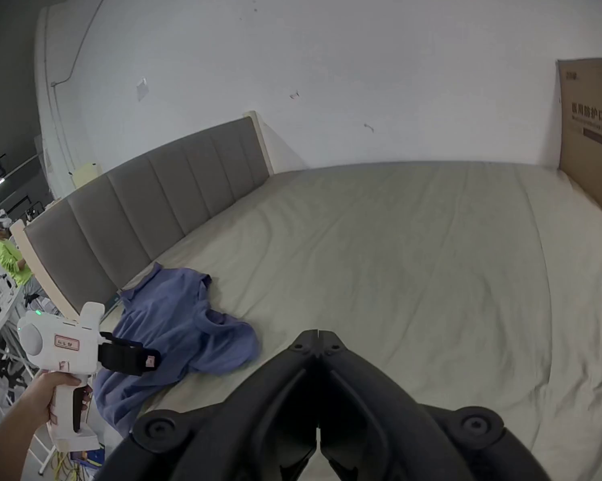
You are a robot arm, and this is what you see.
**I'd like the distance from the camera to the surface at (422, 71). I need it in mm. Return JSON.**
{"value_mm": 674}

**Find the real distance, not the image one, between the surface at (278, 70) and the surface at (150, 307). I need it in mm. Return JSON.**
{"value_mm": 1138}

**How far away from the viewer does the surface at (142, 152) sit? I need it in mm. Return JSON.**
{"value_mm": 1881}

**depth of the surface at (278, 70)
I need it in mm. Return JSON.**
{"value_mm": 938}

